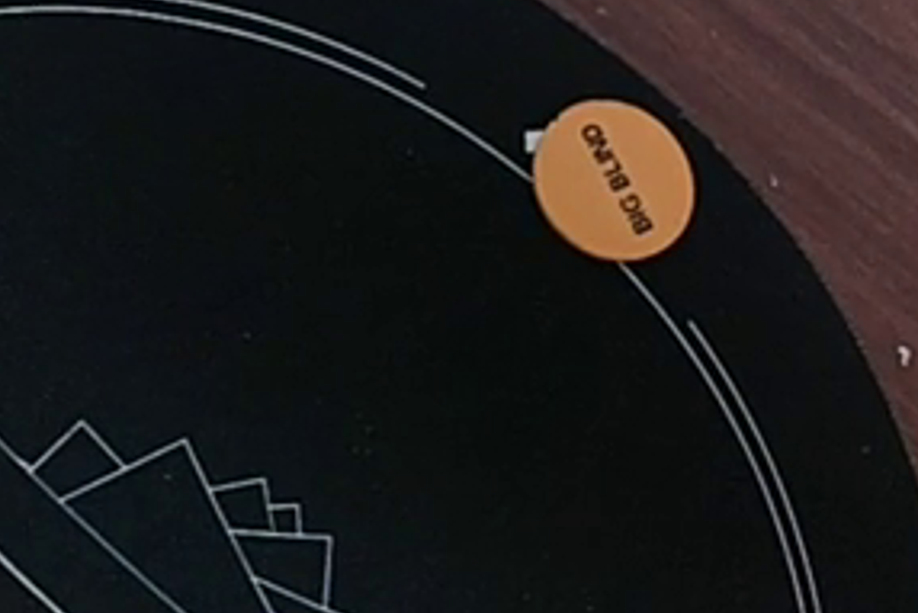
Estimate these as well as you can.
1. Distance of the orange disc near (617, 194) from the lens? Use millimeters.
approximately 310 mm
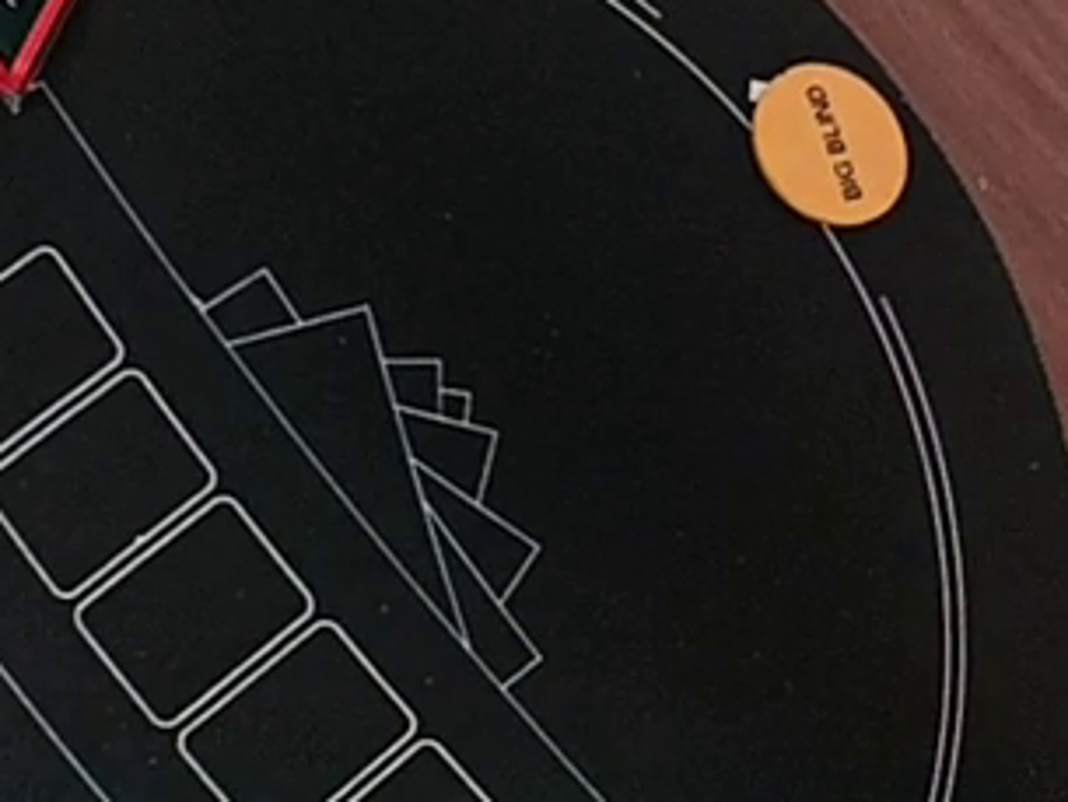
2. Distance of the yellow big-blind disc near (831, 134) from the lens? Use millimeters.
approximately 331 mm
